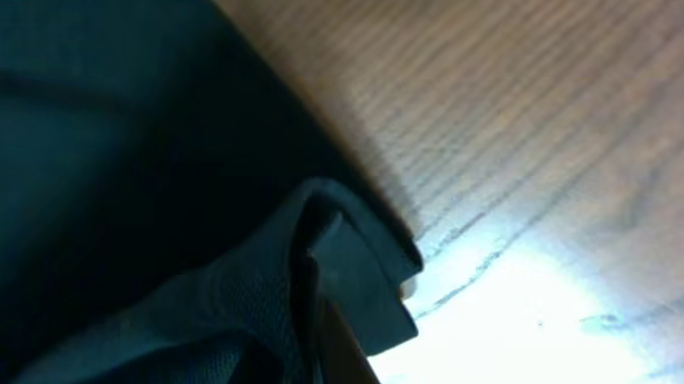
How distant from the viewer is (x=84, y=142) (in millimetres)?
185

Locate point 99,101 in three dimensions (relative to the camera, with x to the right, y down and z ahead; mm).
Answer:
(-92, -34, 180)

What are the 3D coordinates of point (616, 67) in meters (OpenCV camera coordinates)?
(0.090, -0.042, 0.170)

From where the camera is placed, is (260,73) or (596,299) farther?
(596,299)

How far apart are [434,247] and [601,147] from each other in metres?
0.067

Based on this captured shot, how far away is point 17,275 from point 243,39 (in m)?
0.140

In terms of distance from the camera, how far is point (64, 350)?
0.211 meters

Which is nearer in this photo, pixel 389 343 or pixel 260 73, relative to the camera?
pixel 260 73

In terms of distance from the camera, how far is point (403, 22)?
16.8 cm

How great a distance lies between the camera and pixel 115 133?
184 millimetres

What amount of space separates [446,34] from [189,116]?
97 millimetres

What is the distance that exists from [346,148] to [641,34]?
103mm

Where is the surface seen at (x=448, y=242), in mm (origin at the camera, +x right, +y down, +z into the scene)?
(39, 19, 193)

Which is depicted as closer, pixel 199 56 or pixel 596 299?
pixel 199 56

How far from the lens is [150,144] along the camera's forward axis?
18.5cm

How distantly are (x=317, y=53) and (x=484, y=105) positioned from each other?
0.198ft

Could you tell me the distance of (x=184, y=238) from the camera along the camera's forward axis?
19.6 centimetres

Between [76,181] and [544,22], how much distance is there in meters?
0.181

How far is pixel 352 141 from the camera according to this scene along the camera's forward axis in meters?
0.182

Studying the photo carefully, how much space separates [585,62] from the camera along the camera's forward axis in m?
0.170

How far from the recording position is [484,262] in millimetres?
195
